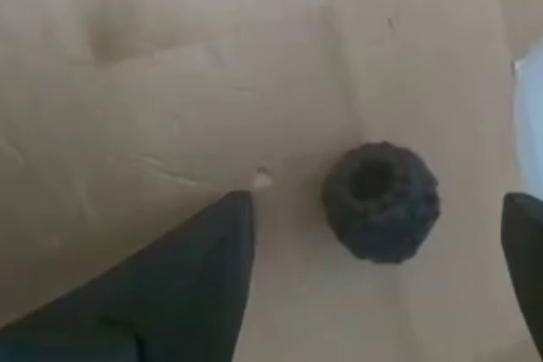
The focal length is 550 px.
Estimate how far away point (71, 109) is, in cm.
9.2
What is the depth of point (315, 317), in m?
0.115
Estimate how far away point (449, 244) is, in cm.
13.1
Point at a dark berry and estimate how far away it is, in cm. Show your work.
Location: (381, 202)
Opposite edges: (339, 159), (422, 241)
Apparent size = √((422 − 339)² + (241 − 159)²) = 117 px
Real size ≈ 2.4 cm
Distance from the camera = focal length × real size / apparent size = 550 × 2.4 / 117 = 11.3 cm
